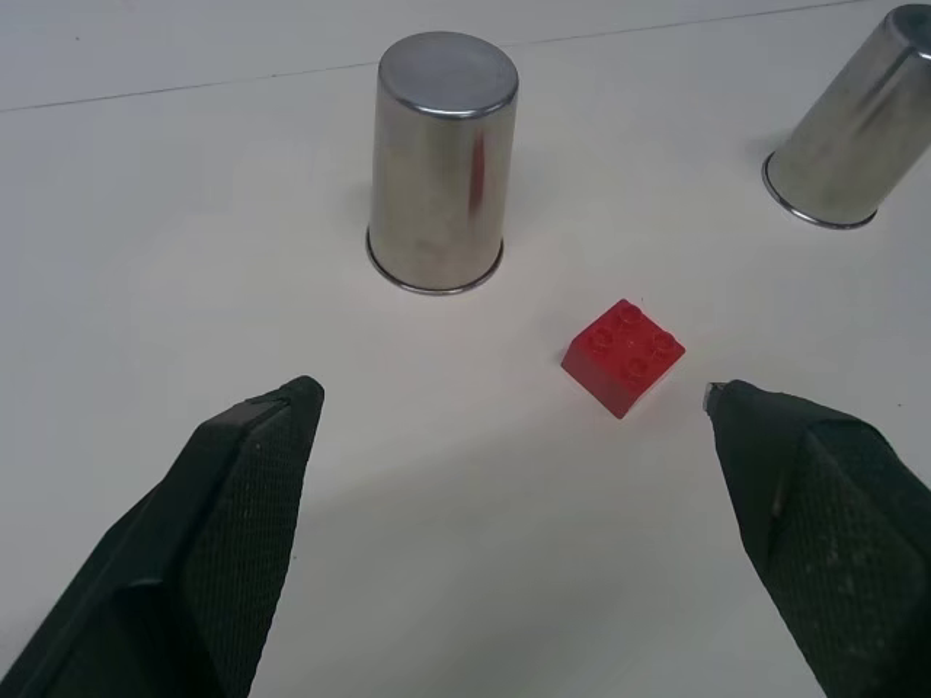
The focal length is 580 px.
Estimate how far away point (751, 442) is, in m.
0.085
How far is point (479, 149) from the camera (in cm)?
19.9
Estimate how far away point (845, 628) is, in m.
0.064
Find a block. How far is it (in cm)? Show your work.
Pixel: (626, 358)
Edges: (587, 389), (653, 322)
Size in the image = √((653 − 587)² + (389 − 322)²) = 94 px
Actual size ≈ 3.6 cm
Distance = focal length × actual size ÷ size in the image = 580 × 3.6 ÷ 94 = 22.2 cm
